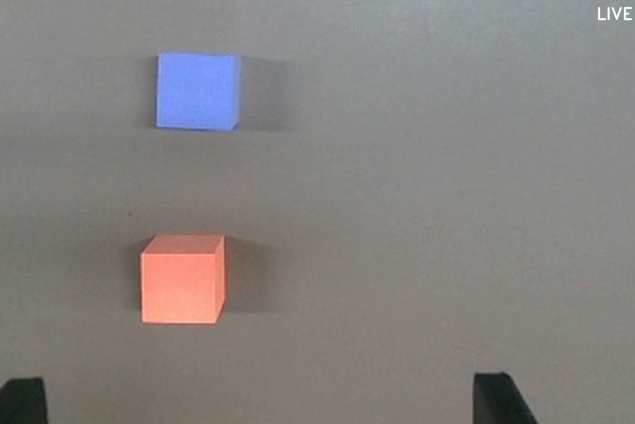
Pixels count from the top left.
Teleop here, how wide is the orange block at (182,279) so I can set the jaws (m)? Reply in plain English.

Around 0.070 m across.

